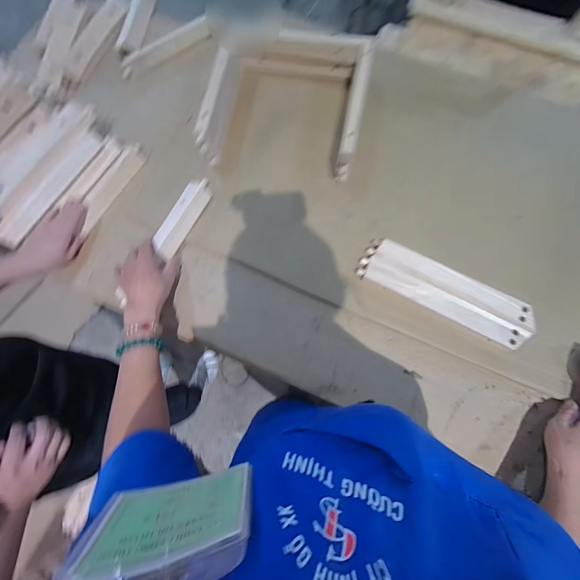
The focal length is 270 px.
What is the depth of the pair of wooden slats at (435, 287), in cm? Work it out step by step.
Edge pixels: (364, 253), (534, 333)
Actual size: about 32.4 cm
Apparent size = sqrt((534 - 364)^2 + (333 - 253)^2) = 188 px
Distance = focal length * actual size / apparent size = 270 * 32.4 / 188 = 46.5 cm
